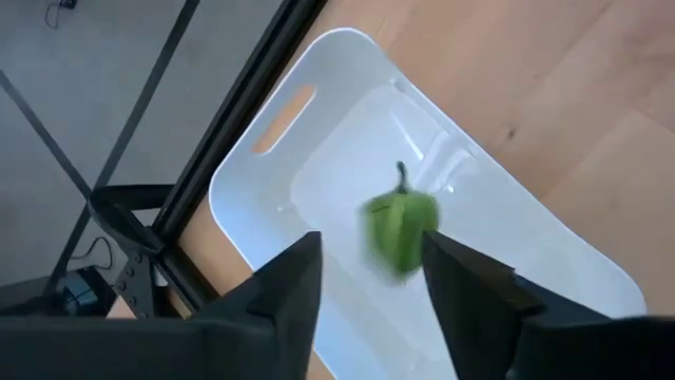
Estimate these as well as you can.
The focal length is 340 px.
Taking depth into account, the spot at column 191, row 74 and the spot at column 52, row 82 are 96.5 cm apart.
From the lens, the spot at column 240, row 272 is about 30.9 cm away.
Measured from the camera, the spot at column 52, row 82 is 168.6 cm away.
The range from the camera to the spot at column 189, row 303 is 31.2 cm.
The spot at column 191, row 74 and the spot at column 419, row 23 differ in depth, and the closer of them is the spot at column 419, row 23.
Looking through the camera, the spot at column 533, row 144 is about 21.2 cm away.
